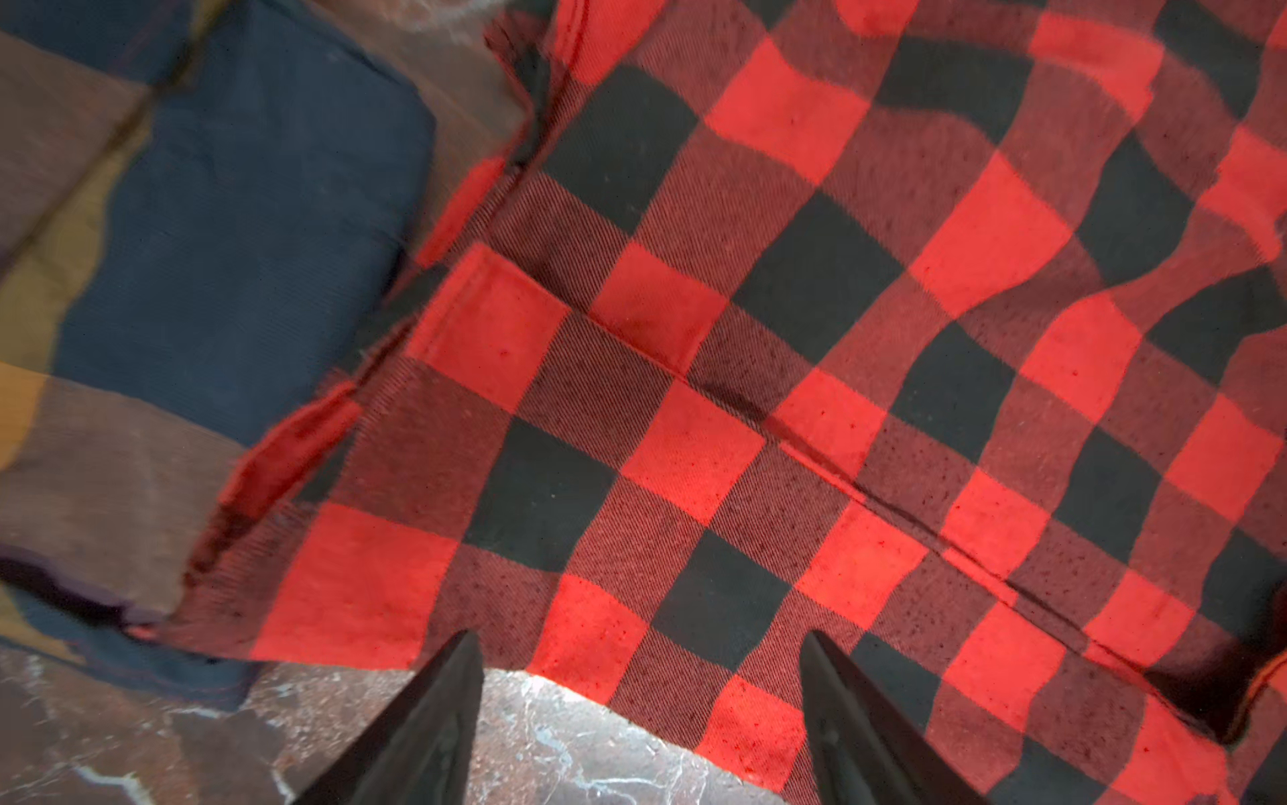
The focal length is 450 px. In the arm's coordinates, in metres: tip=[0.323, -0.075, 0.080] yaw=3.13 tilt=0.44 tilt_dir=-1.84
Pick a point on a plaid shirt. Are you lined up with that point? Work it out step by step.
Plaid shirt: at (208, 243)
Going straight down, the gripper lands at: (614, 546)
Offset right in the image: about -0.109 m
Offset up in the image: about 0.089 m
Image right, in the arm's axes = (cos(yaw), sin(yaw)) = (cos(3.13), sin(3.13)) = (-1.000, 0.012)
Image up, in the arm's axes = (-sin(yaw), cos(yaw)) = (-0.012, -1.000)
Move = offset right * image right + offset up * image up = -0.109 * (-1.000, 0.012) + 0.089 * (-0.012, -1.000) = (0.108, -0.090) m
Target = tip + move = (0.323, -0.075) + (0.108, -0.090) = (0.431, -0.165) m
Distance to move = sqrt(0.108^2 + (-0.090)^2) = 0.141 m
Lined up (within 0.02 m)? 0.141 >= 0.02, so no
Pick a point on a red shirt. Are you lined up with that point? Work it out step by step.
Red shirt: at (766, 349)
Going straight down, the gripper lands at: (614, 546)
Offset right in the image: about 0.051 m
Offset up in the image: about 0.065 m
Image right, in the arm's axes = (cos(yaw), sin(yaw)) = (cos(3.13), sin(3.13)) = (-1.000, 0.012)
Image up, in the arm's axes = (-sin(yaw), cos(yaw)) = (-0.012, -1.000)
Move = offset right * image right + offset up * image up = 0.051 * (-1.000, 0.012) + 0.065 * (-0.012, -1.000) = (-0.052, -0.064) m
Target = tip + move = (0.323, -0.075) + (-0.052, -0.064) = (0.271, -0.139) m
Distance to move = sqrt((-0.052)^2 + (-0.064)^2) = 0.082 m
Lined up (within 0.02 m)? 0.082 >= 0.02, so no
